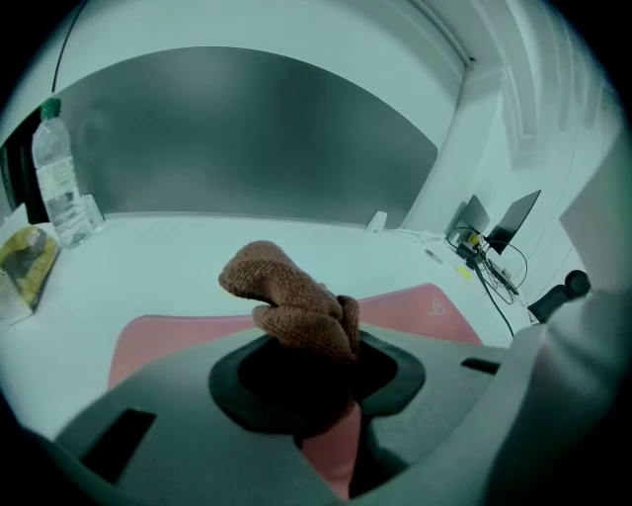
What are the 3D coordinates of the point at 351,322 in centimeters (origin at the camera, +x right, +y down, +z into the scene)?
(2.1, 4.3, 8.3)

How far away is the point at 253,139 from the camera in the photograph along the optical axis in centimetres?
16.5

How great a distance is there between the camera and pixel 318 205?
0.267 meters

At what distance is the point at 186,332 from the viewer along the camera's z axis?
3.56 inches

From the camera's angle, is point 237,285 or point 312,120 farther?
point 312,120

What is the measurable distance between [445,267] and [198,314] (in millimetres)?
522

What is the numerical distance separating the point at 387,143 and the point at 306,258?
249mm

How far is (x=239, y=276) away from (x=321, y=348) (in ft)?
0.173

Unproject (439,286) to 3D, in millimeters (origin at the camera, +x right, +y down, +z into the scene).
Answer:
(257, 72, 254)

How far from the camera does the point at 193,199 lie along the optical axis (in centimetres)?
18.3

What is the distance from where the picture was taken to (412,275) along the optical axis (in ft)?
0.834

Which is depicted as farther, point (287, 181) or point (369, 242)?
point (369, 242)

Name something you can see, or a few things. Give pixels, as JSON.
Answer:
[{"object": "open laptop", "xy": [521, 216]}]

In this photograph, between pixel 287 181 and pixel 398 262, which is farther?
pixel 398 262

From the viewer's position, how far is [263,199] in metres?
0.226

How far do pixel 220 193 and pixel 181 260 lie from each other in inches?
4.47

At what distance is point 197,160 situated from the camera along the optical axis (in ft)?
0.501

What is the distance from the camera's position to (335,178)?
0.241m
